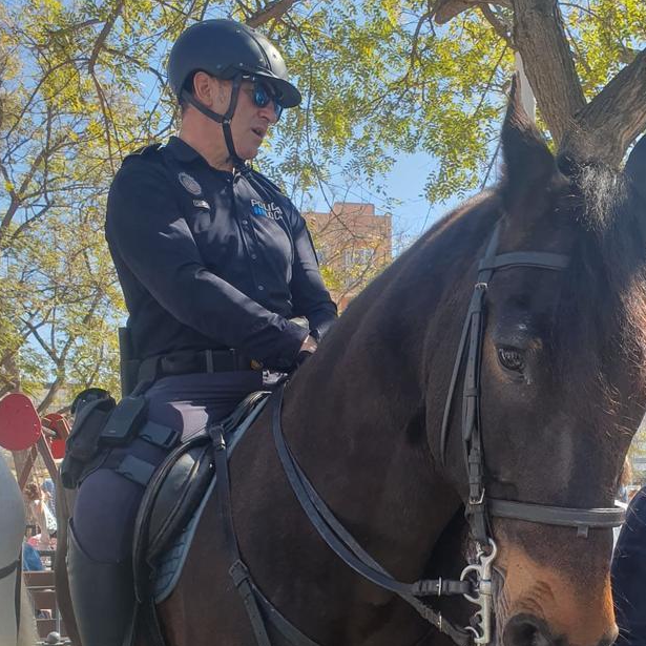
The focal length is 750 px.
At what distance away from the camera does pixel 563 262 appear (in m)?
1.63

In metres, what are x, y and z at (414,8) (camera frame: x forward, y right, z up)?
(8.94, 1.08, 3.67)

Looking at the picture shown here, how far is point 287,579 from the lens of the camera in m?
2.08

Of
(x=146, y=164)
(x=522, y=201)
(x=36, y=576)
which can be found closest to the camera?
(x=522, y=201)

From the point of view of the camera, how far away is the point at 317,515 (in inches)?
81.1

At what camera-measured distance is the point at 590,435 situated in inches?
58.8

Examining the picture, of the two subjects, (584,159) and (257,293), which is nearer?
(584,159)

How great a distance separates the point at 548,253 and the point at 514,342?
228 mm

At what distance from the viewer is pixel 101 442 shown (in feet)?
8.37

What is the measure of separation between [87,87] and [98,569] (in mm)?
7352

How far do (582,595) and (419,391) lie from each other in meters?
0.66

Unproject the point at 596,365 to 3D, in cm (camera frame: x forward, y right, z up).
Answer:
(151, 56, -9)

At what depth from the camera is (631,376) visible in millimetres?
1527

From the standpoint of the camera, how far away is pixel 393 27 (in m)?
8.93

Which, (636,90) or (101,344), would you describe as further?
(101,344)

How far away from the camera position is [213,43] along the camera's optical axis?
287 centimetres

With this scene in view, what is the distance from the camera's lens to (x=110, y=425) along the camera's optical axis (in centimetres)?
253

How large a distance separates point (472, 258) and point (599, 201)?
0.35 metres

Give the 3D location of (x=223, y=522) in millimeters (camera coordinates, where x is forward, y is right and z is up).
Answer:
(2219, -293, -589)

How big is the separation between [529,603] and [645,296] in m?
0.69

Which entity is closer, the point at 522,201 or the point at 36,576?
the point at 522,201

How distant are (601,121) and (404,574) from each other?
380 centimetres

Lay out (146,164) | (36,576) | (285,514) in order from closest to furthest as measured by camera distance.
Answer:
(285,514) < (146,164) < (36,576)
